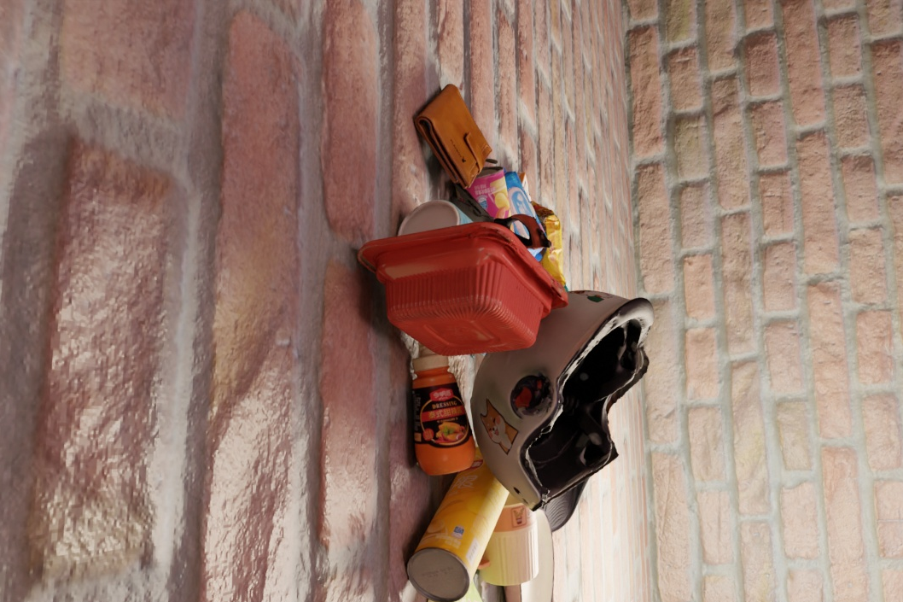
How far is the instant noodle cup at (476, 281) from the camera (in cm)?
77.4
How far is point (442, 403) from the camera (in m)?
0.827
